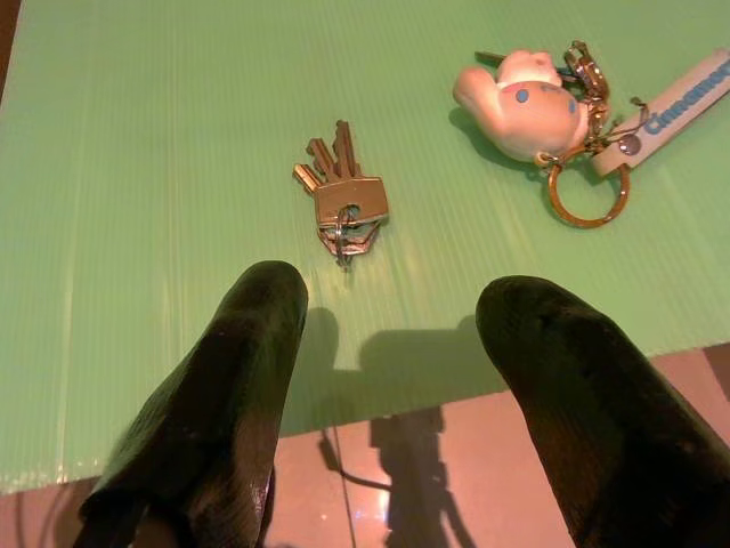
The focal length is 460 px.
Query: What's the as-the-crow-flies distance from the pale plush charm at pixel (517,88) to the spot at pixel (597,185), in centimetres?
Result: Approximately 4.9 centimeters.
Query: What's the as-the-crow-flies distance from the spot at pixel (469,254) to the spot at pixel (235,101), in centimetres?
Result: Approximately 12.6 centimeters.
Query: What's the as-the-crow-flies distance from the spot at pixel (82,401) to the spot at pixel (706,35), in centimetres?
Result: Approximately 28.9 centimeters.
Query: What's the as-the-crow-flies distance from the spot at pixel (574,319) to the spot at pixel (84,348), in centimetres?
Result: Approximately 16.6 centimeters.
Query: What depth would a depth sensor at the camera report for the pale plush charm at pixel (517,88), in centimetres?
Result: Roughly 16.4 centimeters.
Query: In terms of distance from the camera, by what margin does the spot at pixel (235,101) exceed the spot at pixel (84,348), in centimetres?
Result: Close to 4.0 centimeters.
